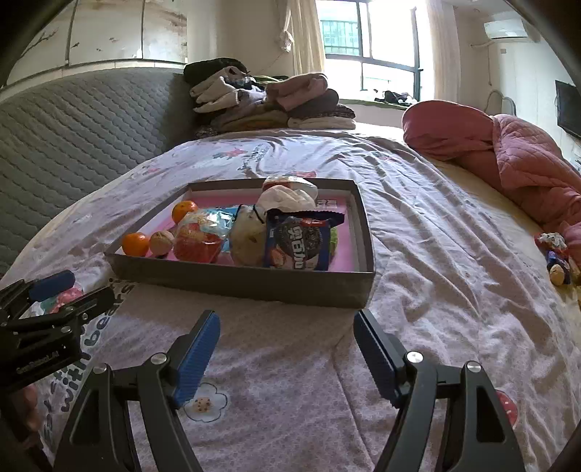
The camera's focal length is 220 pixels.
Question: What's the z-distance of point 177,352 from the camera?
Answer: About 75 mm.

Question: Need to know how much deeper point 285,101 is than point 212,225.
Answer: About 823 mm.

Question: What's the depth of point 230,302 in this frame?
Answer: About 185 mm.

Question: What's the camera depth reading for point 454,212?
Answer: About 293 mm.

